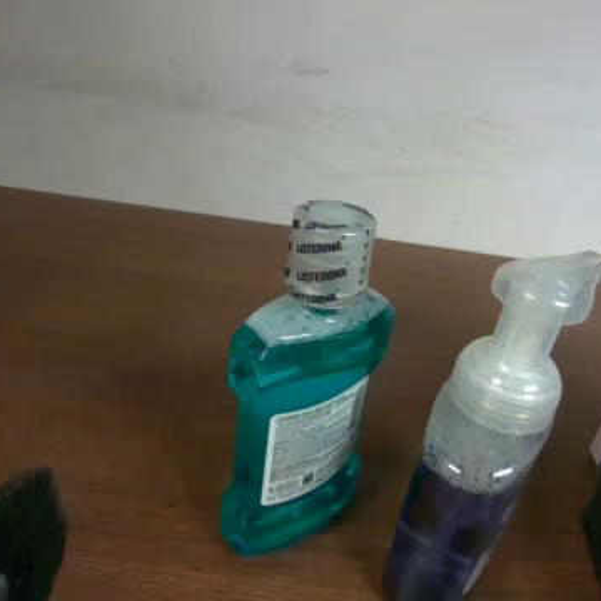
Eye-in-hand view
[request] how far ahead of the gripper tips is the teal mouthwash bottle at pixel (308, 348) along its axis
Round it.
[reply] About 11 cm
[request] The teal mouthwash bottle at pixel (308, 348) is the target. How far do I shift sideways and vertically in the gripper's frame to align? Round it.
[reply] 1 cm to the left; 3 cm down
